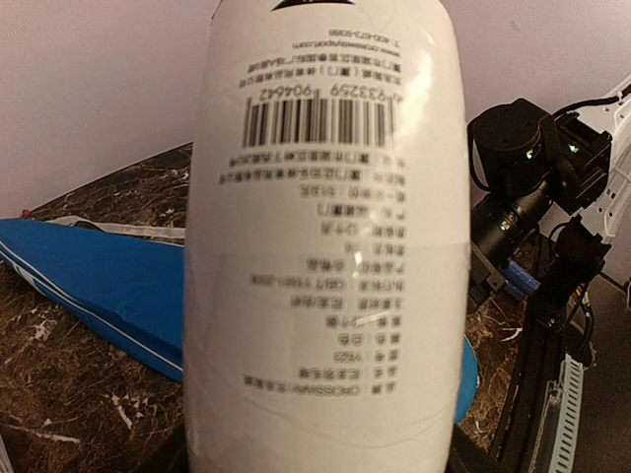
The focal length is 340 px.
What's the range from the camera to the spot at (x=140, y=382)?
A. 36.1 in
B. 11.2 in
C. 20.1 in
B
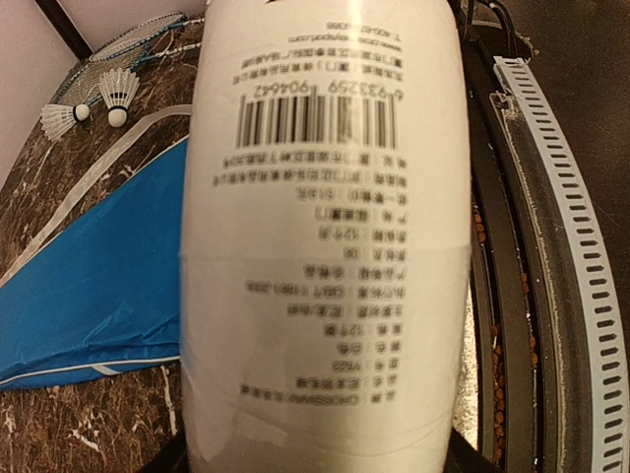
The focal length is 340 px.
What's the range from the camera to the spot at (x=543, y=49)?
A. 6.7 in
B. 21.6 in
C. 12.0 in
C
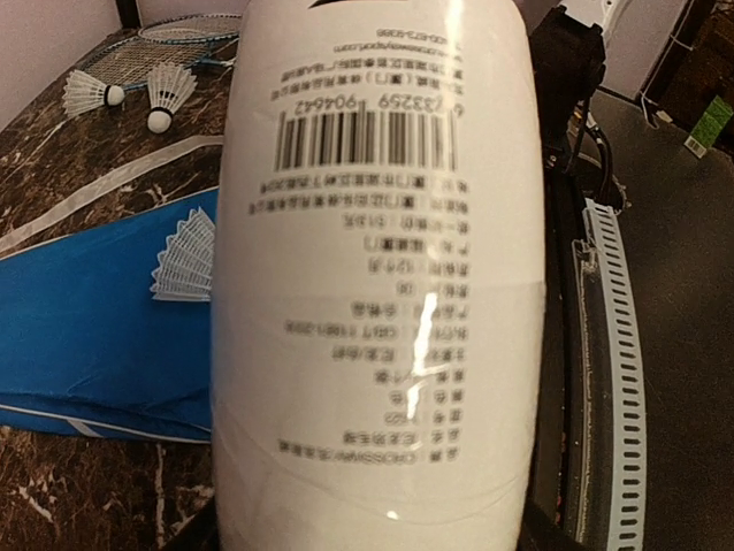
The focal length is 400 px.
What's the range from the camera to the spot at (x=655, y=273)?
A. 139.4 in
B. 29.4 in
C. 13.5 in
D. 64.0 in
C
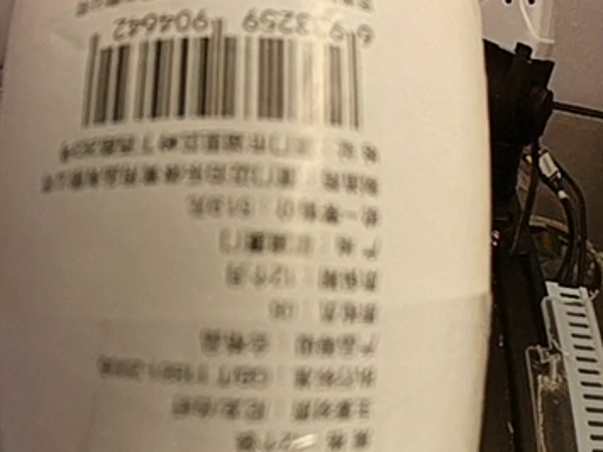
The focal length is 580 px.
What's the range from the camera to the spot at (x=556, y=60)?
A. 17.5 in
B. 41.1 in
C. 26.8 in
C
